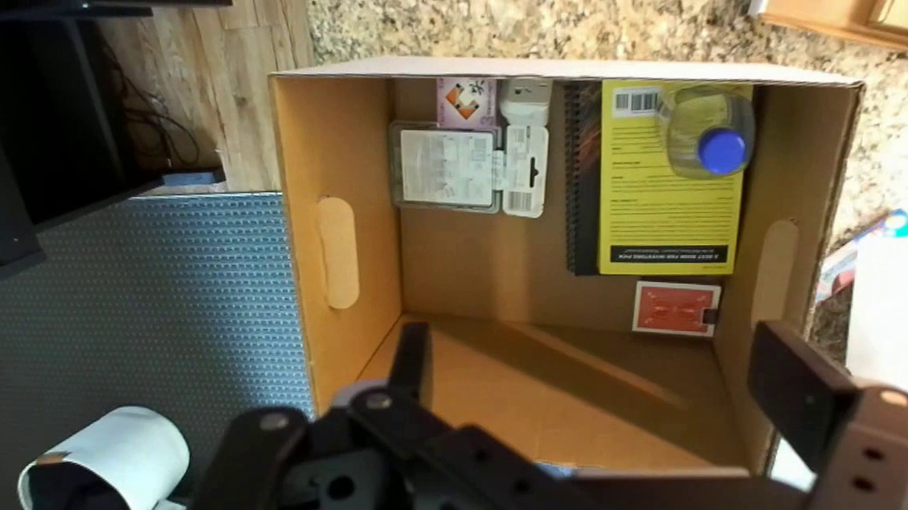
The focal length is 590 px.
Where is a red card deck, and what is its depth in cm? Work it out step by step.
Position in the image: (673, 307)
Edges: (634, 305), (716, 311)
Size in the image = √((716 − 634)² + (311 − 305)²) = 82 px
Physical size ≈ 9.2 cm
Distance from the camera = focal length × physical size / size in the image = 590 × 9.2 / 82 = 66.2 cm
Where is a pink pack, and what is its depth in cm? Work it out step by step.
Position in the image: (468, 101)
Edges: (437, 103), (495, 103)
Size in the image = 495 − 437 = 58 px
Physical size ≈ 5.8 cm
Distance from the camera = focal length × physical size / size in the image = 590 × 5.8 / 58 = 59.0 cm
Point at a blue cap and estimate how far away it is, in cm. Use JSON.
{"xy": [720, 150], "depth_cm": 40.9}
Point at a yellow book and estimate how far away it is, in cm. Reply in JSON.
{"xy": [666, 224], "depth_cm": 61.8}
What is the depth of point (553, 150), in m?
0.64
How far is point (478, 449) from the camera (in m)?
0.09
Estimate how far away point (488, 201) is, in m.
0.66
